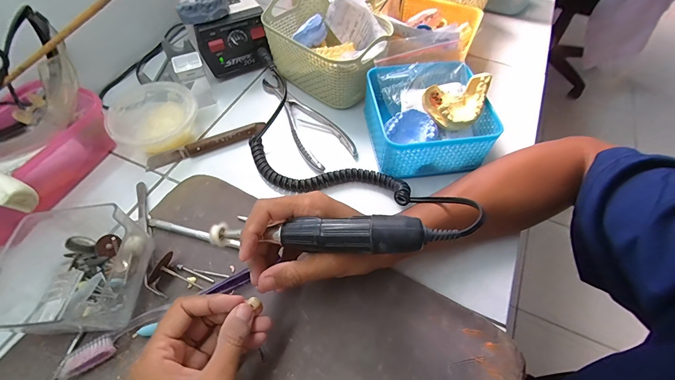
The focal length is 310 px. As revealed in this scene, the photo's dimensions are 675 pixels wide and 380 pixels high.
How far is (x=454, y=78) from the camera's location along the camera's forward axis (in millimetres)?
373

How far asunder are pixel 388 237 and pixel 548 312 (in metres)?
1.099

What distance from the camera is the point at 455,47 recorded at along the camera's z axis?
0.383 m

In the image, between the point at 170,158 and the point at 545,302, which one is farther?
the point at 545,302

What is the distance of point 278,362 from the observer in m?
0.262

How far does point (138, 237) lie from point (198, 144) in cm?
13.7

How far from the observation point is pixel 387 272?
295mm

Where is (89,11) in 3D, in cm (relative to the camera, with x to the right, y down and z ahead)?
(-24.8, -17.9, 30.8)

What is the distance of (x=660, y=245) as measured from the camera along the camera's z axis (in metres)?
0.227

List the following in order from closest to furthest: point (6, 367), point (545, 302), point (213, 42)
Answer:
point (6, 367) < point (213, 42) < point (545, 302)

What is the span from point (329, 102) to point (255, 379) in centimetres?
32.7

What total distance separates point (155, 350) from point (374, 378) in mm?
169

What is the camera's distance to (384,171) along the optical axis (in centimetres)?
35.8

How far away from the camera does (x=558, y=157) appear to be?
30.4 cm

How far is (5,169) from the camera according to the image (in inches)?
11.87

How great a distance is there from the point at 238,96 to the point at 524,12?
1.763 ft

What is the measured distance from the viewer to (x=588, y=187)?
0.291 m

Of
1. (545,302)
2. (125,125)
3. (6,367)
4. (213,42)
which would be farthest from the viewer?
(545,302)

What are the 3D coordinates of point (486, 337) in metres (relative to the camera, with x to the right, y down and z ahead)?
(0.132, 0.131, 0.272)

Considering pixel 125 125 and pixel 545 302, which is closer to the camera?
pixel 125 125

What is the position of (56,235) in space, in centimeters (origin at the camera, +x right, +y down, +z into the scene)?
(-26.5, 4.3, 29.0)

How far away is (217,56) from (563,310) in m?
1.213

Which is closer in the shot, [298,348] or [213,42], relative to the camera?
[298,348]
